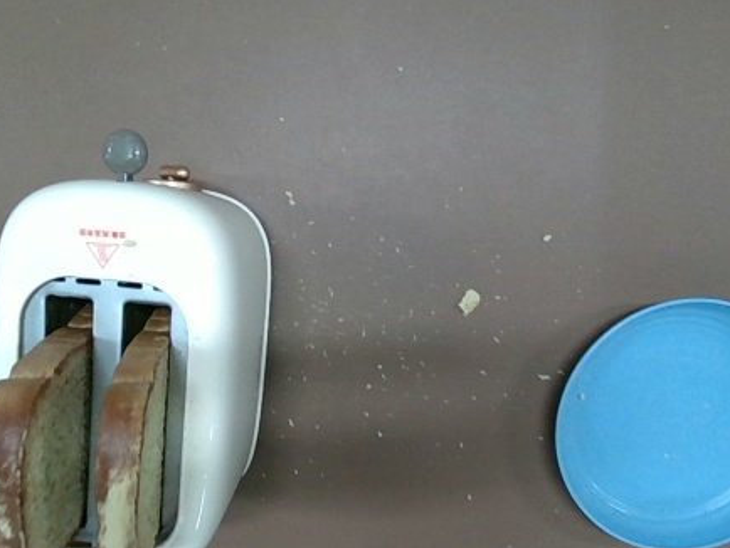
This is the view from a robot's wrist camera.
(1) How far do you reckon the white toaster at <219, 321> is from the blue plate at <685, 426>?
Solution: About 37.9 cm apart.
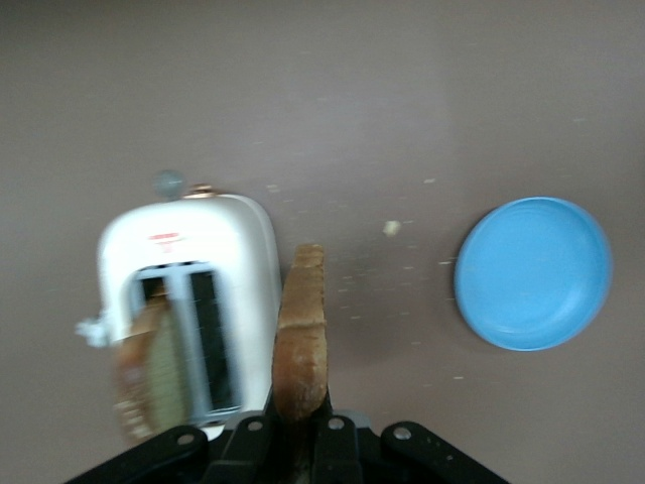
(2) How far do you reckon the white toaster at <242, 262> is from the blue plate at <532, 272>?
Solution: About 38.3 cm apart.
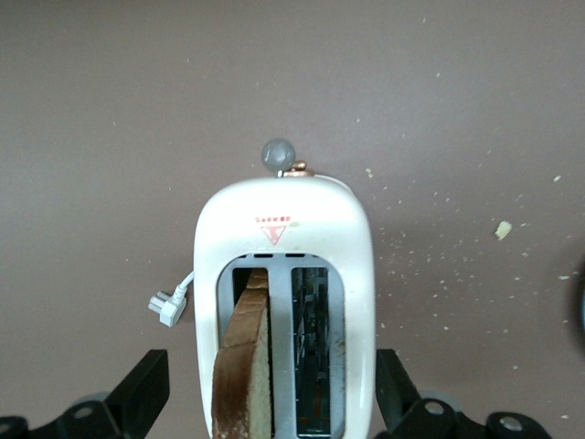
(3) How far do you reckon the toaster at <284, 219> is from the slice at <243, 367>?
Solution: About 9.4 cm apart.
